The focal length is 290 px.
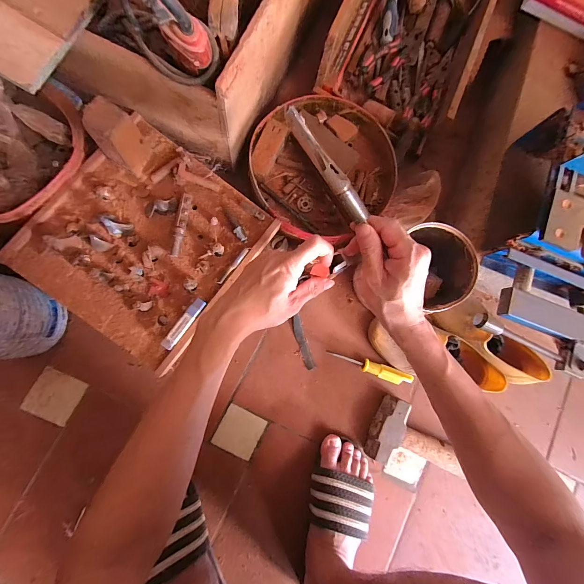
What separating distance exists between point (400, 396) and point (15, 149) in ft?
2.53

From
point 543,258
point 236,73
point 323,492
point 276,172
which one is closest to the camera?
point 236,73

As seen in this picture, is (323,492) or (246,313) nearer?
(246,313)

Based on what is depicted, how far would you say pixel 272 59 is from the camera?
1.546 ft

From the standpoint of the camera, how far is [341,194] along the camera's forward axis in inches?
11.94

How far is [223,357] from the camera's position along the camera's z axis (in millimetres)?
295

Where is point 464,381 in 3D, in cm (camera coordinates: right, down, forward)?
(17.9, 9.3, 30.6)

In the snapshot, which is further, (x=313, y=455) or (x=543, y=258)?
(x=313, y=455)

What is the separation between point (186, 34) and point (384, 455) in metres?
0.64

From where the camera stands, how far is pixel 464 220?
0.54 meters

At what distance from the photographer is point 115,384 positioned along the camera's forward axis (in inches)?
19.50

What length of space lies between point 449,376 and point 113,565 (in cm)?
33.1

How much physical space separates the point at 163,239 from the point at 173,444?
1.082 feet

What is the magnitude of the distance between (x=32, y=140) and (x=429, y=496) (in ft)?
3.04

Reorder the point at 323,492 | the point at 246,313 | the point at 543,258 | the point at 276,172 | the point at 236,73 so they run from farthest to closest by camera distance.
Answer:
the point at 276,172 > the point at 323,492 > the point at 543,258 > the point at 236,73 > the point at 246,313

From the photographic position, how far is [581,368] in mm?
395

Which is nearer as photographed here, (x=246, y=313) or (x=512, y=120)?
(x=246, y=313)

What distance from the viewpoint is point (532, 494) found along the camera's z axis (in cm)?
26.6

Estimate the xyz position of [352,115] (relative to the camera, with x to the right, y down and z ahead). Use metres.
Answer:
(0.116, -0.340, 0.567)

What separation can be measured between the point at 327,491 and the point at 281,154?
597 mm

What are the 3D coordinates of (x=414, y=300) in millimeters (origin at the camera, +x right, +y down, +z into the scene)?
(132, 9, 317)

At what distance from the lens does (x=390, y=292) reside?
0.31 meters

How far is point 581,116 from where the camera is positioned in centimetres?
37.7
